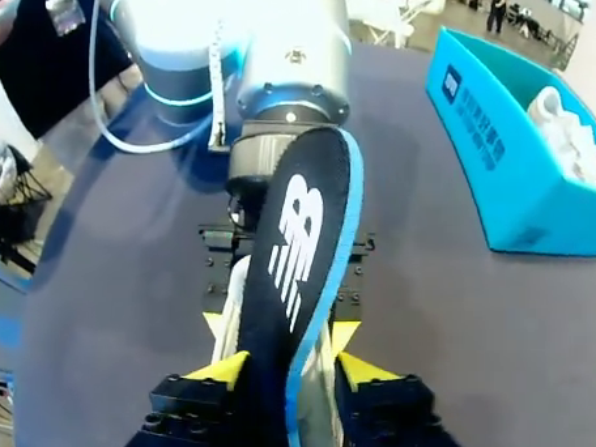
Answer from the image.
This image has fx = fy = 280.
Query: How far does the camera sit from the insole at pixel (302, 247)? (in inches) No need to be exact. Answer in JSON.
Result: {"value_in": 4}
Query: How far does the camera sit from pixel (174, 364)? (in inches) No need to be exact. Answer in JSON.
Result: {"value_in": 9}
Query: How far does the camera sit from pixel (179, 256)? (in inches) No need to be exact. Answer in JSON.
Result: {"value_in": 11}
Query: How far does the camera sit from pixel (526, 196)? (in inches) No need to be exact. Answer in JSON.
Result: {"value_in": 8}
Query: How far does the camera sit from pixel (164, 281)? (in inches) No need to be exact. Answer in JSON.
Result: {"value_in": 10}
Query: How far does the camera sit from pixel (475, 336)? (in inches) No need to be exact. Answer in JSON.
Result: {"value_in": 9}
